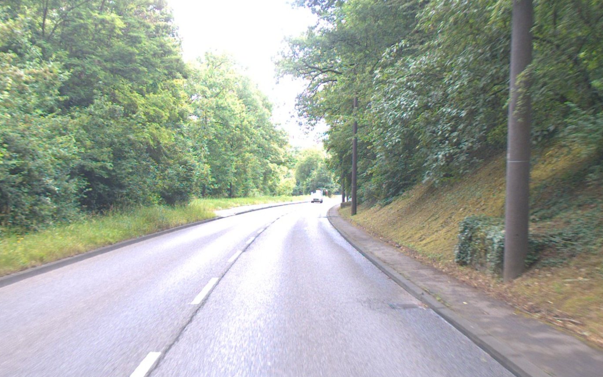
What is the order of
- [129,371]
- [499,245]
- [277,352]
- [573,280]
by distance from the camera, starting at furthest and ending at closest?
[499,245] > [573,280] > [277,352] > [129,371]

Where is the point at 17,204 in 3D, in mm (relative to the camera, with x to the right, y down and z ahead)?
(-6497, 355, 16030)

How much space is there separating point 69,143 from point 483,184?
12.1m

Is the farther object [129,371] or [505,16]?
[505,16]

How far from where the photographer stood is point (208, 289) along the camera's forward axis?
448 inches

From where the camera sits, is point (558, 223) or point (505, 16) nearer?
point (505, 16)

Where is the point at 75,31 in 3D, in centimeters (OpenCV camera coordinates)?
(-743, -492, 2309)

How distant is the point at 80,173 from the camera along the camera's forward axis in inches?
848

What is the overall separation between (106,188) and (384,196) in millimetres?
19688

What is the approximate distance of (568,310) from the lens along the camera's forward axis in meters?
8.52

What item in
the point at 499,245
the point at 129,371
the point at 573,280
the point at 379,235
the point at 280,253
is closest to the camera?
the point at 129,371

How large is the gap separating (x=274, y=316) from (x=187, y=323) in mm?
1184

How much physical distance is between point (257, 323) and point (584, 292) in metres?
4.22

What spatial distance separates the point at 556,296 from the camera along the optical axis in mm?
9183

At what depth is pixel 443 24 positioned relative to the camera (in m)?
13.4

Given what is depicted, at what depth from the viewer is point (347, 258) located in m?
17.5

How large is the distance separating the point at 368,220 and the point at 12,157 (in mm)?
21679

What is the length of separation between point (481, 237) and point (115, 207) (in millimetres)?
16089

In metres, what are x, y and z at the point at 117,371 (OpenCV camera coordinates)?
(-1.62, 1.53, 6.15)

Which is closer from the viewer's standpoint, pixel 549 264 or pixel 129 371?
pixel 129 371

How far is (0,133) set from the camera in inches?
592

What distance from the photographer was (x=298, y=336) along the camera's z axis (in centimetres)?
777

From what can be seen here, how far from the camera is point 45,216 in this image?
57.8 feet
